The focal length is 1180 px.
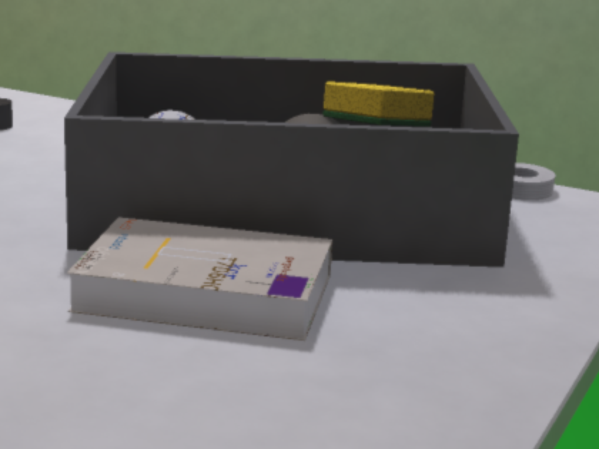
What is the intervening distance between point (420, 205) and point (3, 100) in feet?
1.935

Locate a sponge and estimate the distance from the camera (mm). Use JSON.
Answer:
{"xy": [378, 104], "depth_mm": 1052}

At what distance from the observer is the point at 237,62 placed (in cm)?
122.5

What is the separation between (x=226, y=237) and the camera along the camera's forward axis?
0.982 m

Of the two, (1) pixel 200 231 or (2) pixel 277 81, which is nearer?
(1) pixel 200 231

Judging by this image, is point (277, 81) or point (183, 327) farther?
point (277, 81)

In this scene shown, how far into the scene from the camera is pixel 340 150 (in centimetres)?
99.7

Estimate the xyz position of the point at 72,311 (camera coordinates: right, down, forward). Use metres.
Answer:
(-0.176, 0.068, 0.909)

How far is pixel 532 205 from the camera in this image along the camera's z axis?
1.190 metres

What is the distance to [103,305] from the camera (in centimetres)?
90.4

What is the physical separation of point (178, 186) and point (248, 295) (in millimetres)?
168

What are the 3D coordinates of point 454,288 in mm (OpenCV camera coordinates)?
(127, 53, 987)

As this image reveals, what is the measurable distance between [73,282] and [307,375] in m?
0.202

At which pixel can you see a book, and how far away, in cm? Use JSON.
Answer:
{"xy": [203, 278], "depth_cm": 89.9}

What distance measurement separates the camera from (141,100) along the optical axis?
48.76 inches

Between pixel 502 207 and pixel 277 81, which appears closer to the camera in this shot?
pixel 502 207

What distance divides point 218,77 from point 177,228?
0.283 metres

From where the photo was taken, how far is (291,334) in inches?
34.80

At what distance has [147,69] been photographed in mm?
1227
